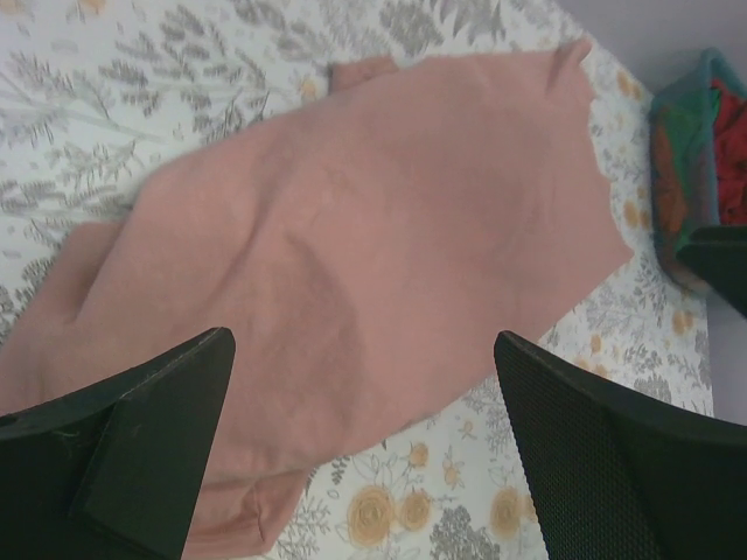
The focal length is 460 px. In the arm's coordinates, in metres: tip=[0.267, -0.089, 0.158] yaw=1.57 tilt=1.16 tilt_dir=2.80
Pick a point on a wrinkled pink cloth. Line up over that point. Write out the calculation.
Wrinkled pink cloth: pixel (416, 215)
Spot straight below the gripper: (207, 348)
Gap right in the image ≈ 0.137 m
Gap up in the image ≈ 0.100 m
Image right, in the arm's axes = (cos(yaw), sin(yaw)) = (cos(1.57), sin(1.57)) = (0.001, 1.000)
Image up, in the arm's axes = (-sin(yaw), cos(yaw)) = (-1.000, 0.001)
Move = gap right × image right + gap up × image up = 0.137 × (0.001, 1.000) + 0.100 × (-1.000, 0.001) = (-0.100, 0.137) m
Goal = tip + move = (0.267, -0.089) + (-0.100, 0.137) = (0.167, 0.048) m
Distance to move = √((-0.100)² + 0.137²) = 0.170 m
Lined up before moving (within 0.02 m)? 0.170 ≥ 0.02, so no
